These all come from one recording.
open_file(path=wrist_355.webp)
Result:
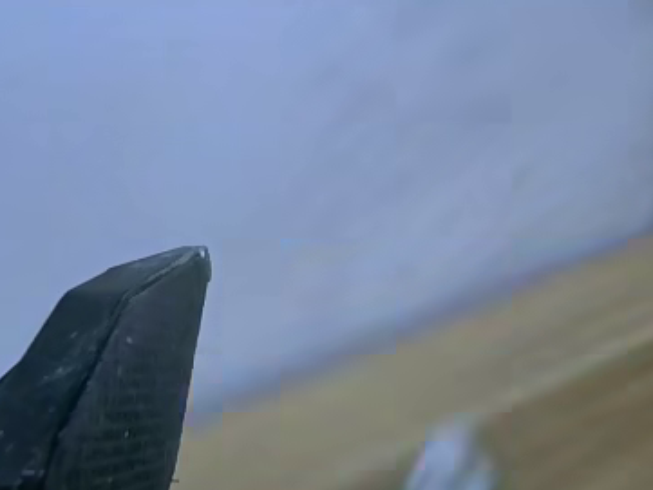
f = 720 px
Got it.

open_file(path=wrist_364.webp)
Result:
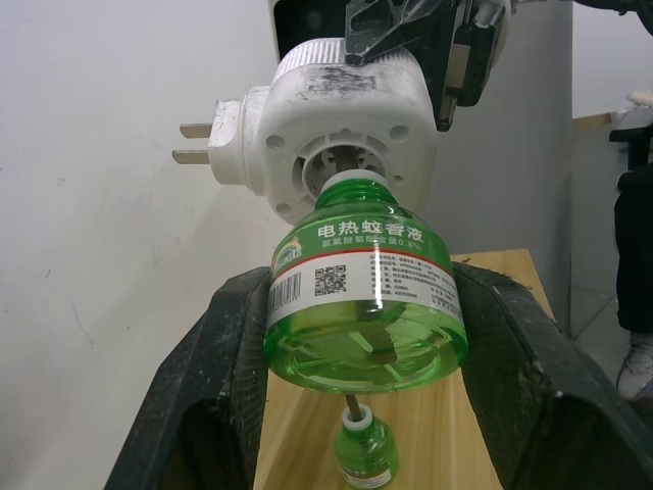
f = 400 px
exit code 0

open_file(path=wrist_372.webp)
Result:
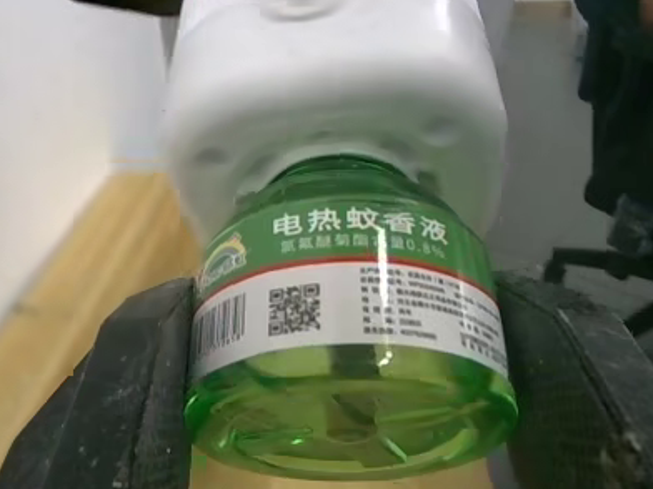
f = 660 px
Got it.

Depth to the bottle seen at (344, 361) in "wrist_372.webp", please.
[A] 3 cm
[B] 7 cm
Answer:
B
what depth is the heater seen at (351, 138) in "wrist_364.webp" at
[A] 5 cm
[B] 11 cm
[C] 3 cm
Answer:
B
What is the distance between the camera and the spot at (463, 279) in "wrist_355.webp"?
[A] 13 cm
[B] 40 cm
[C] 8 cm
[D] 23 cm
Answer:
B
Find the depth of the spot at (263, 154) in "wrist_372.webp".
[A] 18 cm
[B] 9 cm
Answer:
B
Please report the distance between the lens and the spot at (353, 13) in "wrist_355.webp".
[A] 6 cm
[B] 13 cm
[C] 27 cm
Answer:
C
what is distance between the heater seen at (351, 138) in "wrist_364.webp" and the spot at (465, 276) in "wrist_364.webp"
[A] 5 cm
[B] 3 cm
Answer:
A
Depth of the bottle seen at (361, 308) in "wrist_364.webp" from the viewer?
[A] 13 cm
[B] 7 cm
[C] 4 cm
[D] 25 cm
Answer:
B
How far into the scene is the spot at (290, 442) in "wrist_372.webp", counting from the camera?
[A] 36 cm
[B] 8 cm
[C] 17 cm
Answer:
B
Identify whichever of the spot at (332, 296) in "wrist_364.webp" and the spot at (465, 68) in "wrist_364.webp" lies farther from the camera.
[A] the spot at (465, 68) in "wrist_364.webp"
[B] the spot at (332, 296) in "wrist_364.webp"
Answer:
A
